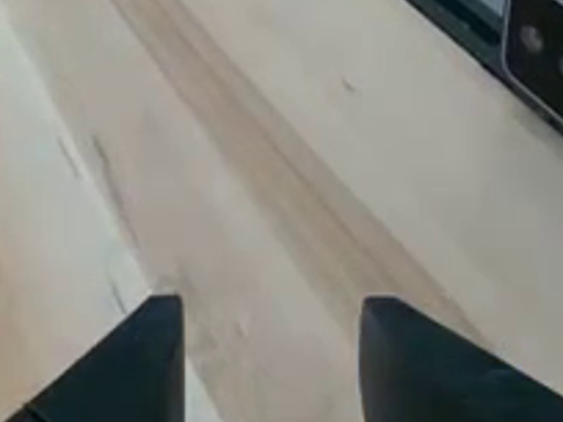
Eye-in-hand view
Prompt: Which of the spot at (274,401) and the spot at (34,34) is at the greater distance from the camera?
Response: spot at (34,34)

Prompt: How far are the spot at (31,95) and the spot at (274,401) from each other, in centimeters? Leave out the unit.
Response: 18.0

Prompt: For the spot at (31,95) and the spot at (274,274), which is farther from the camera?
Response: spot at (31,95)

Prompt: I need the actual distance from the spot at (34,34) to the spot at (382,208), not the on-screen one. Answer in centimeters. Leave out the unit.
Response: 18.9

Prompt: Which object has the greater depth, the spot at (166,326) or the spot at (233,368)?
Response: spot at (233,368)

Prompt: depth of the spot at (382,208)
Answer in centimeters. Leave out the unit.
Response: 29.5

